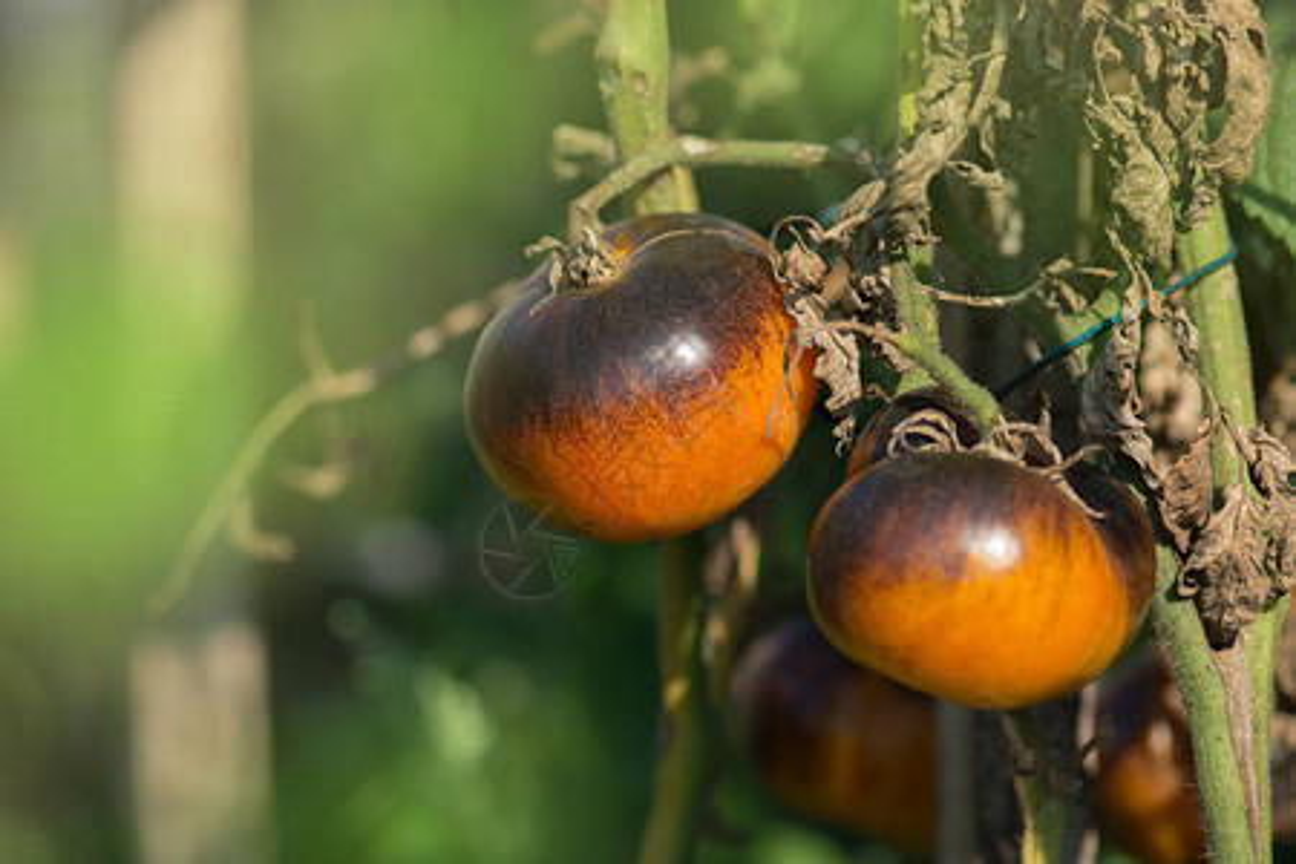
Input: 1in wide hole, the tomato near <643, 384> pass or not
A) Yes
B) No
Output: B
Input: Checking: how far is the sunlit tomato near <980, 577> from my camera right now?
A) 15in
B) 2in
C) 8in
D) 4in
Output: A
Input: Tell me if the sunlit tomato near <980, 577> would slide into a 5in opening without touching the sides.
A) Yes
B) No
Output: A
